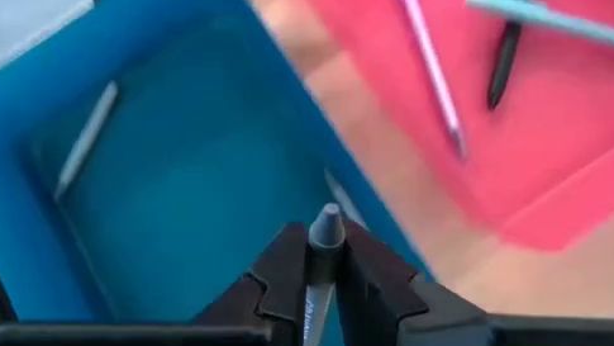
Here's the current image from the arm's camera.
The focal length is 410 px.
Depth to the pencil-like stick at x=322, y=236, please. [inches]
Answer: The distance from the camera to the pencil-like stick at x=322, y=236 is 3.6 inches.
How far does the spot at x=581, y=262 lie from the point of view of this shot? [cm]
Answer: From where the picture was taken, the spot at x=581, y=262 is about 25.0 centimeters away.
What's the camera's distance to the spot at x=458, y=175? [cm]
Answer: Measured from the camera, the spot at x=458, y=175 is 26.1 centimeters away.
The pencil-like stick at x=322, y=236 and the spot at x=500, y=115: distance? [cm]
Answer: The vector from the pencil-like stick at x=322, y=236 to the spot at x=500, y=115 has a length of 21.5 centimeters.
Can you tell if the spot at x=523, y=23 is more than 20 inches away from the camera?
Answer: No.
